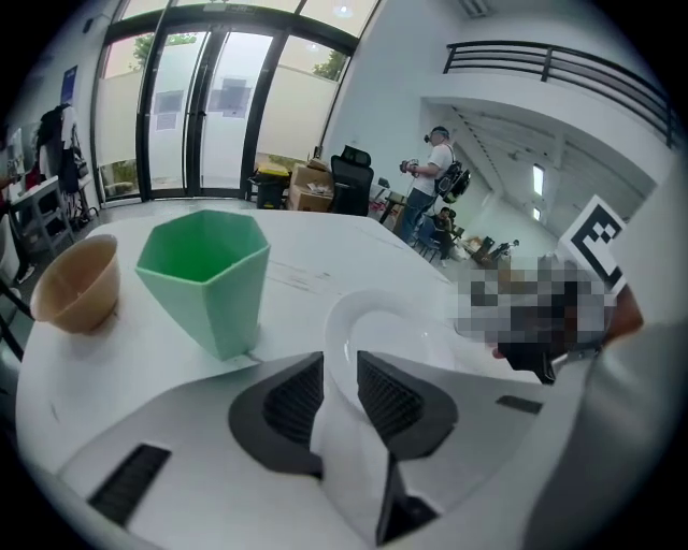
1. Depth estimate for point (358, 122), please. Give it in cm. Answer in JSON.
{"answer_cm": 173.4}
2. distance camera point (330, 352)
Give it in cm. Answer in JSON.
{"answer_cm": 14.1}
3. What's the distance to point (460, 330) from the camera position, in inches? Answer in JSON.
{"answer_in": 8.7}
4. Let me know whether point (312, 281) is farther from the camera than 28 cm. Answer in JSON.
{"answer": false}
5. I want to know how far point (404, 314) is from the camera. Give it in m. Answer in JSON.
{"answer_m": 0.209}
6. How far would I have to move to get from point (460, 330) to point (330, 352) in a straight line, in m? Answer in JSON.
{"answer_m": 0.218}
